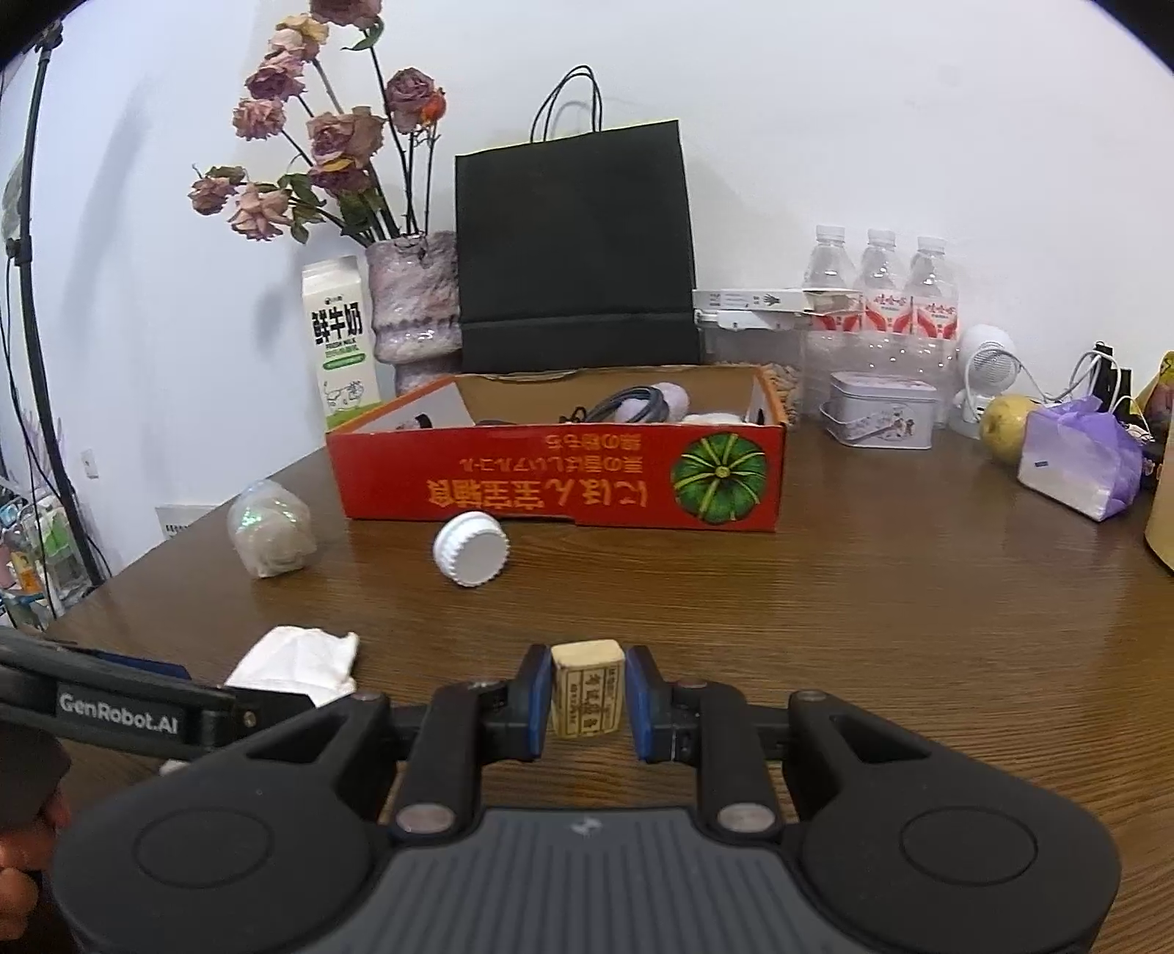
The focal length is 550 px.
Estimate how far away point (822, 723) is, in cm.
7.8
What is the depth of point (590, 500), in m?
0.351
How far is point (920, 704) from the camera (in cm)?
18.6
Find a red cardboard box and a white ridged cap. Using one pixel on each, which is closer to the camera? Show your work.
Red cardboard box: at (413, 459), depth ~ 36.5 cm
White ridged cap: at (470, 551), depth ~ 28.8 cm
Comparison: 28.8 < 36.5
Closer to the camera: white ridged cap
